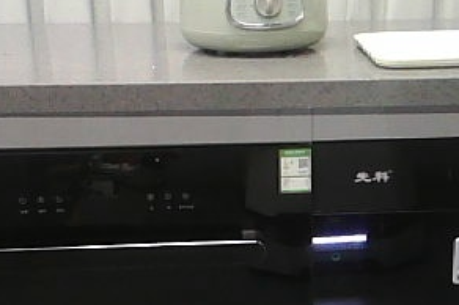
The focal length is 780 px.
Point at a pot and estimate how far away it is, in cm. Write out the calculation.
Location: (239, 5)
Edge pixels: (181, 6), (326, 6)
Span in the image = 326 - 181 = 145 px
Actual span ≈ 23.0 cm
Depth = focal length * actual span / span in the image = 780 * 23.0 / 145 = 123.7 cm
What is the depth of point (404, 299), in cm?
118.2
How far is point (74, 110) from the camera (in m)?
1.05
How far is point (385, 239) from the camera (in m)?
1.15
